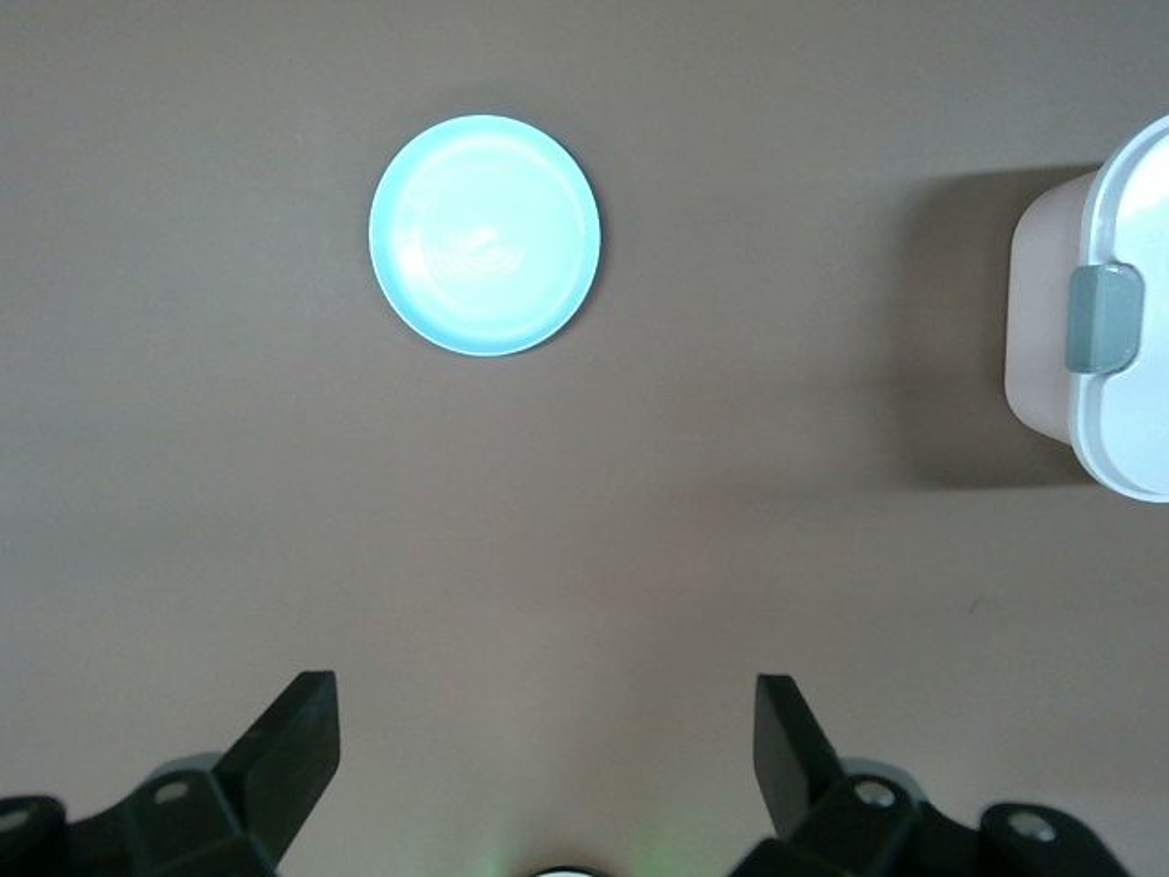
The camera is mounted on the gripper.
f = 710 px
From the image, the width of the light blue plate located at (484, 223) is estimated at 7.3 inches.
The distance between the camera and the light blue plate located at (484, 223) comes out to 22.6 inches.
